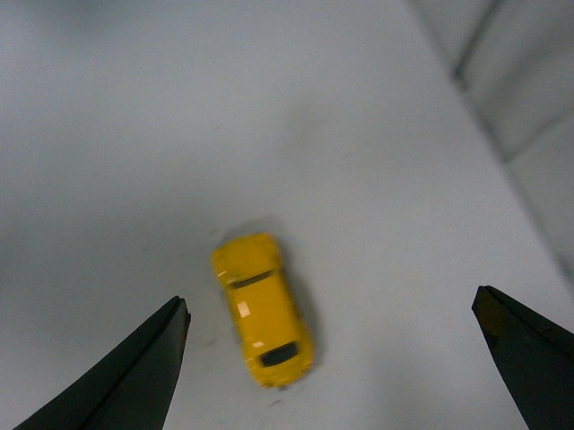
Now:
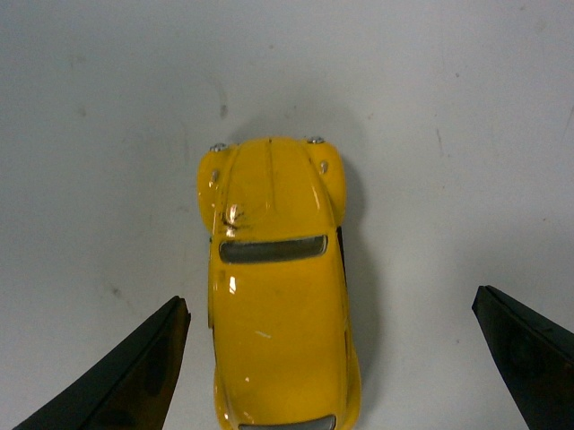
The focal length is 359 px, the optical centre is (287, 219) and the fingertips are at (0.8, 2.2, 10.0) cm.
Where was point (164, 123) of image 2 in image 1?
[185, 245]
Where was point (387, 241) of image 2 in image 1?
[307, 269]
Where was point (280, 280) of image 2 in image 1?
[258, 293]
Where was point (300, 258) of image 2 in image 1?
[264, 281]
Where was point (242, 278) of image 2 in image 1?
[242, 293]
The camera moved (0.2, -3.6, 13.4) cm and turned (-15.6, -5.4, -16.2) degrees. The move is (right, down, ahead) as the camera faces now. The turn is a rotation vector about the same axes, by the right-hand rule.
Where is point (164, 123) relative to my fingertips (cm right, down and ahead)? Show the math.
Same point in image 1: (185, 245)
Lens distortion: small
Without the rotation = (185, 245) rotated by (15.6, 5.4, 16.2) degrees = (229, 123)
Shift in x = 229 - 164 = 65 px
Pixels from centre = 229 - 287 = -58 px
Depth = (focal length · move right - pixels from centre · move ahead) / shift = (359 · 0.2 - (-58) · 13.4) / 65 = (71.8 - (-777.2)) / 65 = 849 / 65 = 13.1 cm
Right of the camera = (x - centre x) · depth / focal length = (164 - 287) · 13.1 / 359 = -4.5 cm
Down from the camera = (y - centre y) · depth / focal length = (123 - 219) · 13.1 / 359 = -3.5 cm
Offset = (right, down, depth) - fingertips = (-4.5, -3.5, 13.1) - (0.8, 2.2, 10.0) = (-5.3, -5.7, 3.1) cm
Between the fingers? no
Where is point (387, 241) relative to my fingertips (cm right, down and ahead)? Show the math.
Same point in image 1: (307, 269)
Lens distortion: small
Without the rotation = (307, 269) rotated by (15.6, 5.4, 16.2) degrees = (340, 180)
Shift in y = 180 - 241 = -61 px
Pixels from centre = 180 - 219 = -39 px
Depth = (focal length · move down - pixels from centre · move ahead) / shift = (359 · (-3.6) - (-39) · 13.4) / (-61) = (-1292.4 - (-522.6)) / (-61) = -769.8 / (-61) = 12.6 cm
Right of the camera = (x - centre x) · depth / focal length = (387 - 287) · 12.6 / 359 = 3.5 cm
Down from the camera = (y - centre y) · depth / focal length = (241 - 219) · 12.6 / 359 = 0.8 cm
Offset = (right, down, depth) - fingertips = (3.5, 0.8, 12.6) - (0.8, 2.2, 10.0) = (2.7, -1.4, 2.6) cm
Between the fingers? no
